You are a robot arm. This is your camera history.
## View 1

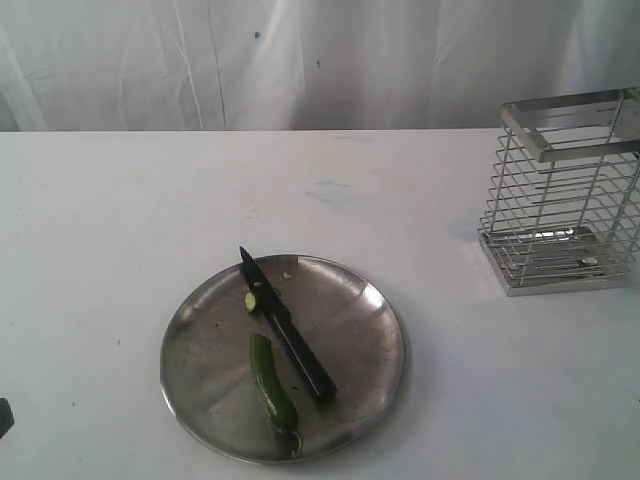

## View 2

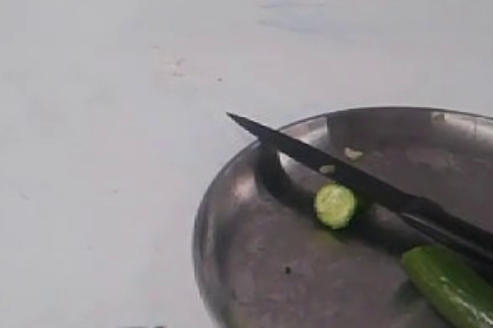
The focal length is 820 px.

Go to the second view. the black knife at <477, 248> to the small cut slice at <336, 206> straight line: 3 in
